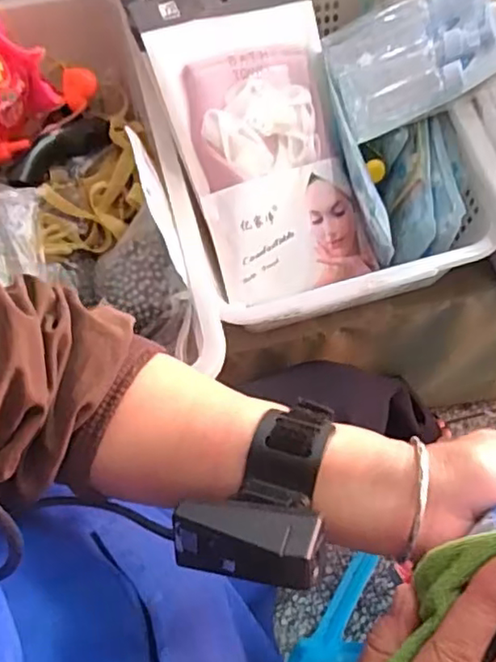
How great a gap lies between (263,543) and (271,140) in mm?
446

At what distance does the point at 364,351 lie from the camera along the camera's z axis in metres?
0.750

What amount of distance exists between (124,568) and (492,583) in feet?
0.692

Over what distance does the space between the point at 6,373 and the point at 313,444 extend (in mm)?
137

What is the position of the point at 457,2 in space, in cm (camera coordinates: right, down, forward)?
(19.5, -29.2, 62.6)

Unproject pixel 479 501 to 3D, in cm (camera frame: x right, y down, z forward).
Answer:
(11.2, 8.3, 28.5)

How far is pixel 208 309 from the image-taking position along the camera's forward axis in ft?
1.833

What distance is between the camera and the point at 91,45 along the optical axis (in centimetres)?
75.9

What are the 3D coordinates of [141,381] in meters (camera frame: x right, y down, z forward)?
(-0.052, 0.027, 0.309)

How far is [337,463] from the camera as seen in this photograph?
28.7cm

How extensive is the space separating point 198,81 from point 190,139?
47mm

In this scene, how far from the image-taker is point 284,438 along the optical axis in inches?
11.31

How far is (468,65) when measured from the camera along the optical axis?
2.027 ft

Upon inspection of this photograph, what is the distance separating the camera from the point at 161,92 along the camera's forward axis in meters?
0.605

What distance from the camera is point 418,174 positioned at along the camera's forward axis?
0.628 meters

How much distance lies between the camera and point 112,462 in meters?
0.299

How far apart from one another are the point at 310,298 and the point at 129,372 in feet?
0.948

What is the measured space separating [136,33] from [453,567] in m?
0.535
